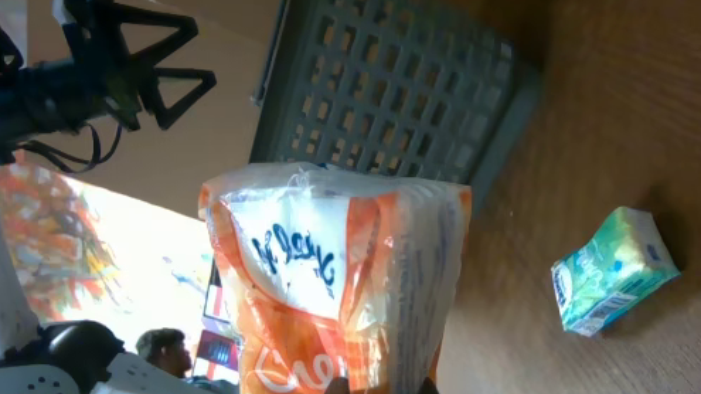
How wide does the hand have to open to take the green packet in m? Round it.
0.05
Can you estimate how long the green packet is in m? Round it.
0.07
